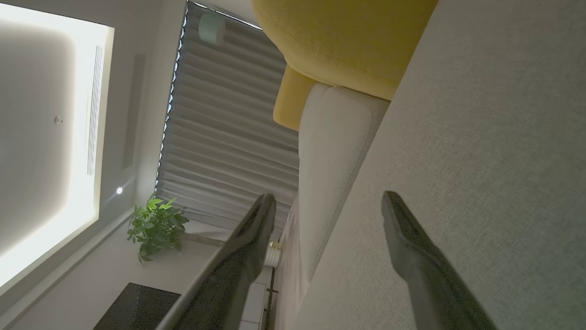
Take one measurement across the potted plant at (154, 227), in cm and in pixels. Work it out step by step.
Physical size ≈ 80.1 cm
Edge pixels: (128, 239), (183, 214)
Size in the image = sqrt((183 - 128)^2 + (239 - 214)^2) = 60 px
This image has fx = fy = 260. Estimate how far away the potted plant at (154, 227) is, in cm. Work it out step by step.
Distance from the camera = focal length * physical size / size in the image = 260 * 80.1 / 60 = 347.1 cm
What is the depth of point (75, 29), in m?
2.299
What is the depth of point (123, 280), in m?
2.986
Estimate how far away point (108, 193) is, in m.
3.477
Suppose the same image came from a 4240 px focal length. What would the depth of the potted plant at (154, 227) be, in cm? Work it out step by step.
Distance from the camera = focal length * physical size / size in the image = 4240 * 80.1 / 60 = 5660.4 cm
